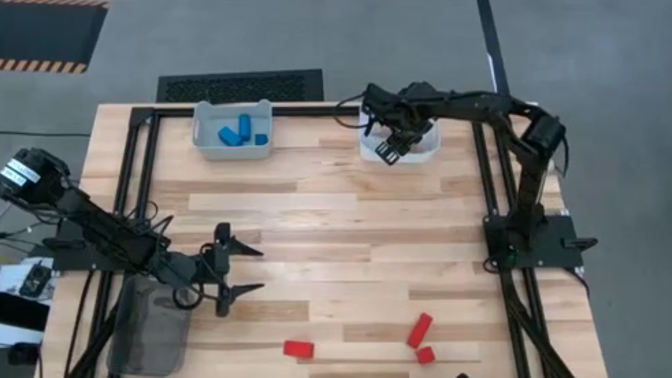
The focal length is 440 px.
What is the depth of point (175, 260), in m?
0.773
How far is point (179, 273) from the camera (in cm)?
77.1
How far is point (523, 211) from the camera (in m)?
0.879
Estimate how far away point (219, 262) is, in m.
0.817
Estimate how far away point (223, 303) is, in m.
0.838
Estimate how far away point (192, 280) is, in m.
0.852
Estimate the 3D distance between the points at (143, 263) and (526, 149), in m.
0.711
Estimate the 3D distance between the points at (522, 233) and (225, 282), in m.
0.622
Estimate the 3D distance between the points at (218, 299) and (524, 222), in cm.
63.3
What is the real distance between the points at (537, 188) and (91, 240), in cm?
87.2
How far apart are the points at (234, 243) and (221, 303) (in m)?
0.123
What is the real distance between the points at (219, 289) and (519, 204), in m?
0.623
